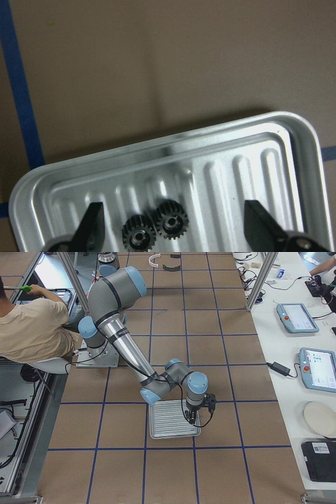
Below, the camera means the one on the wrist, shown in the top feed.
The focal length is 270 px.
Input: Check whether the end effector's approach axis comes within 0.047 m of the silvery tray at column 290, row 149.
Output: No.
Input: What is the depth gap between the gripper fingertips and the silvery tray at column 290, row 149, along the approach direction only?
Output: Something like 1.1 in.
